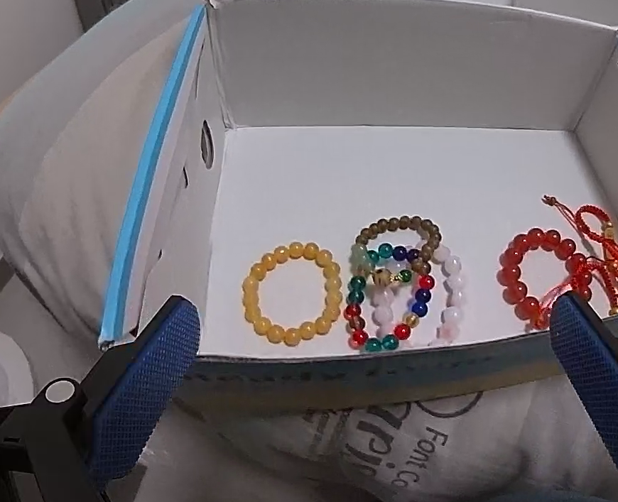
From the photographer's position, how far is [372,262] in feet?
0.895

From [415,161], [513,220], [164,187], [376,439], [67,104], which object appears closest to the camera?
[164,187]

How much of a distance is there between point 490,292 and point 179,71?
23.5 centimetres

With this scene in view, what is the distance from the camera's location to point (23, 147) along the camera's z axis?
36.2 cm

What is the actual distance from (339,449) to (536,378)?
0.427 ft

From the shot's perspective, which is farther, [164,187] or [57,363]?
[57,363]

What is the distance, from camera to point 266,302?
0.901 ft

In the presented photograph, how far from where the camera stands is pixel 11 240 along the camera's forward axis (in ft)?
1.175

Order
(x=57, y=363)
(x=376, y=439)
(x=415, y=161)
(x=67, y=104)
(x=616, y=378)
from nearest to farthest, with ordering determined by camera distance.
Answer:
(x=616, y=378) < (x=376, y=439) < (x=415, y=161) < (x=67, y=104) < (x=57, y=363)

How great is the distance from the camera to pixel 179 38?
39.8cm

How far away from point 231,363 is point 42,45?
0.905 m

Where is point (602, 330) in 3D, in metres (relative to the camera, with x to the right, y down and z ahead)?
(0.064, 0.021, 0.081)

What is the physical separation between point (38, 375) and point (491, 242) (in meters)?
0.914

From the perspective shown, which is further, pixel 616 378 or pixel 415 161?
pixel 415 161

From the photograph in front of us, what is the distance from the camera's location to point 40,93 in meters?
0.413

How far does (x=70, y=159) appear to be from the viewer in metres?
0.338

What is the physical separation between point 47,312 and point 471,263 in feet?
3.022

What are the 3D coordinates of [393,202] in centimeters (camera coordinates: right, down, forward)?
(6.1, -3.5, 31.3)

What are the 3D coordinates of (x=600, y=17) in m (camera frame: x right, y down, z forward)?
(0.255, -0.201, 0.280)

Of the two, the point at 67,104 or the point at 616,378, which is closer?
the point at 616,378

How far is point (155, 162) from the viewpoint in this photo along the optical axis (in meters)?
0.185

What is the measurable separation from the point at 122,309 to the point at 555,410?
0.817ft

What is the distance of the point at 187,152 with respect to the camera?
9.40 inches
